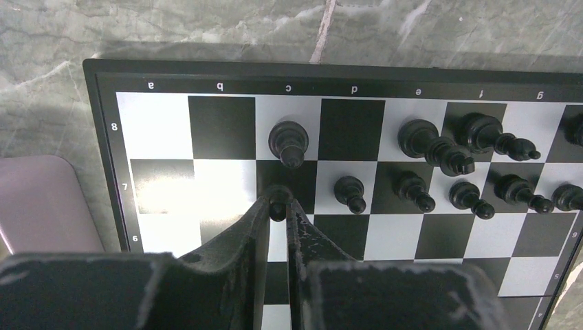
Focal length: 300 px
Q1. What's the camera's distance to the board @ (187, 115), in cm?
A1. The camera is 14.2 cm from the board @ (187, 115).

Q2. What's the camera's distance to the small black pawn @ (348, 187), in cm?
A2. The camera is 15.2 cm from the small black pawn @ (348, 187).

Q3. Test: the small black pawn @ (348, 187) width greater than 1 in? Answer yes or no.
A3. No.

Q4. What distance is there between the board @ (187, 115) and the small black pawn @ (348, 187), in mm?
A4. Close to 87 mm.

